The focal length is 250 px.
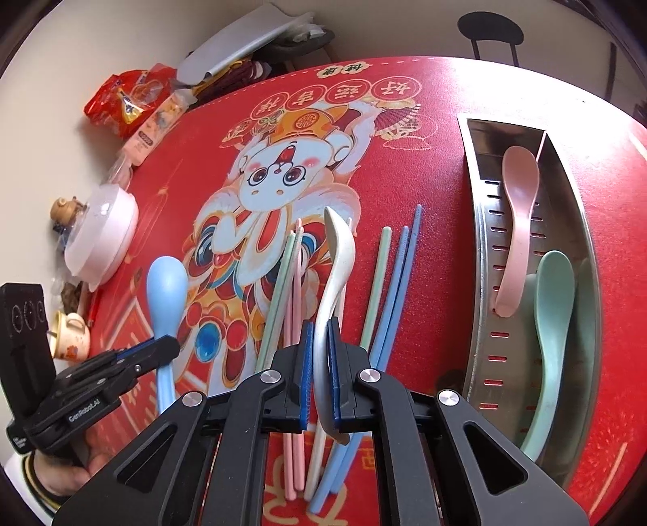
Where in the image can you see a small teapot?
[65,211]

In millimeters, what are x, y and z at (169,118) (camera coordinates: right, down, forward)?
(-465, -468, 569)

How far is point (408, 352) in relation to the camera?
0.152 meters

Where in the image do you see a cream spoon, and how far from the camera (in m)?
(339, 251), 0.129 m

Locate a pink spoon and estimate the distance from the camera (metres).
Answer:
(519, 211), 0.137 metres

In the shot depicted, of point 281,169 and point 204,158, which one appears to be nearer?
point 281,169

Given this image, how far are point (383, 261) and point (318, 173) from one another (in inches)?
4.92

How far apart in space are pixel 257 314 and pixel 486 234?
0.194 m

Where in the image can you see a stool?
(489, 28)

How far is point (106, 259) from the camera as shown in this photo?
1.044ft

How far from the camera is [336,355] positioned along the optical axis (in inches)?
3.59

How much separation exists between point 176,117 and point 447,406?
88.6cm

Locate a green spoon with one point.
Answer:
[554, 307]

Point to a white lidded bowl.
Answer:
[101,239]

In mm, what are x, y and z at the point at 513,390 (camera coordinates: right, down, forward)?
(126, 79, 111)

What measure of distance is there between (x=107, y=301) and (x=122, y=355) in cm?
32.1

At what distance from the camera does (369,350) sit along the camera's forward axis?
0.523 feet

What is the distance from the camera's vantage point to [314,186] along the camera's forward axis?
0.787ft

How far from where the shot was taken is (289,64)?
0.765 meters

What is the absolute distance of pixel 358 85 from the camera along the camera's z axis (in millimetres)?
301

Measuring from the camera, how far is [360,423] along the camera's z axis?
0.066m

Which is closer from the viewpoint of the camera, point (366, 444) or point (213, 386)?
point (366, 444)

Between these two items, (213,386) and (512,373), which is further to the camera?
(213,386)
